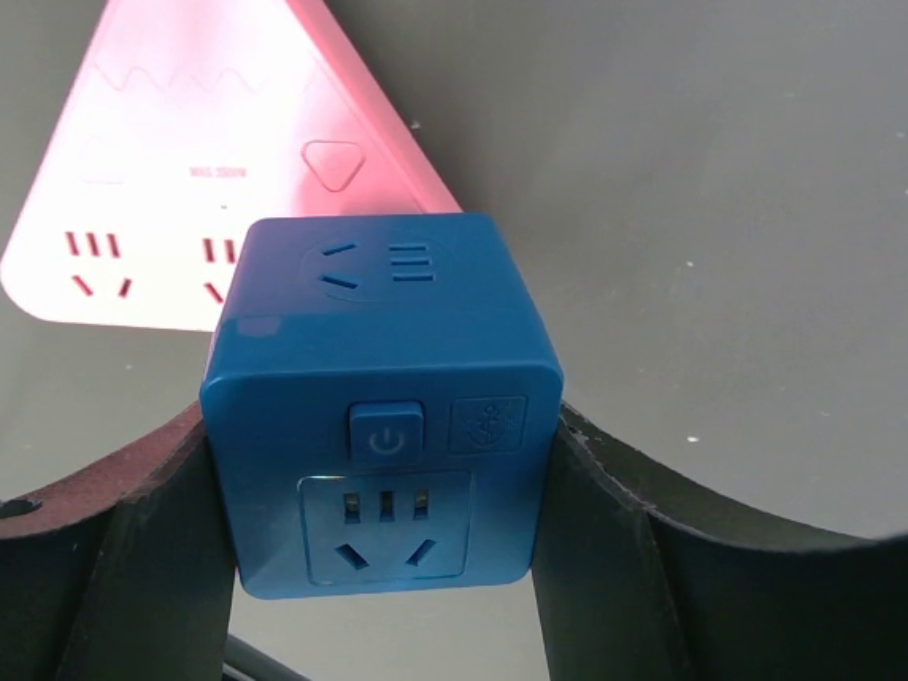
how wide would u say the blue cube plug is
Around 6 centimeters across.
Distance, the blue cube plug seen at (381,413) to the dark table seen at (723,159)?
About 15 centimeters apart.
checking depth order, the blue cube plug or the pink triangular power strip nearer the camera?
Closer: the blue cube plug
